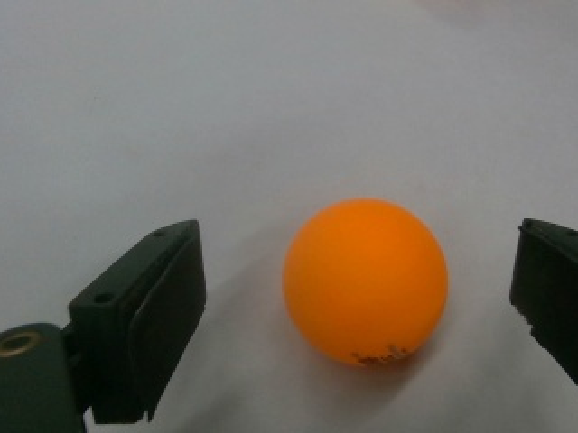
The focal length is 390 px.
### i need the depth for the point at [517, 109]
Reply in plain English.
It's 16.3 centimetres away.

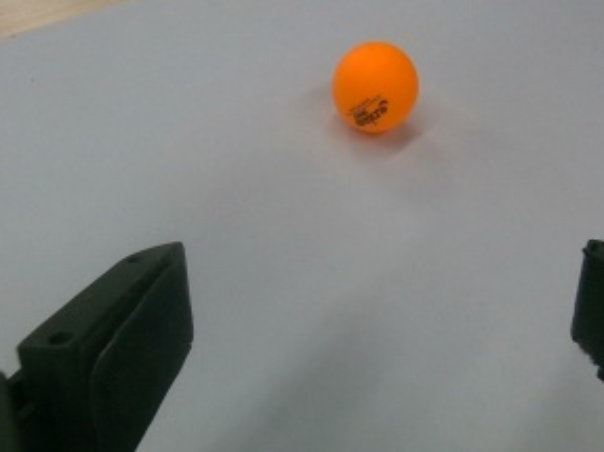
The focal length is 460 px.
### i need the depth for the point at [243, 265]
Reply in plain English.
It's 17.8 centimetres away.

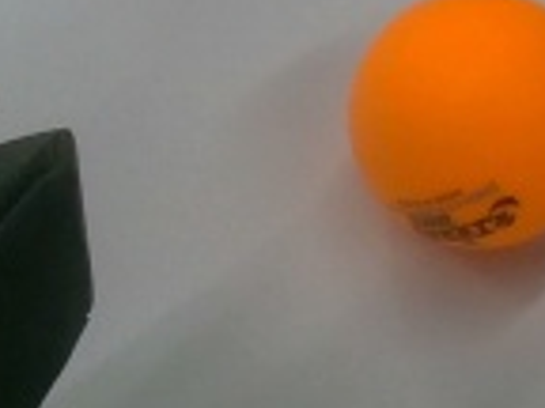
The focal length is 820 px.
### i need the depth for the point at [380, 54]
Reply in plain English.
It's 11.6 centimetres away.

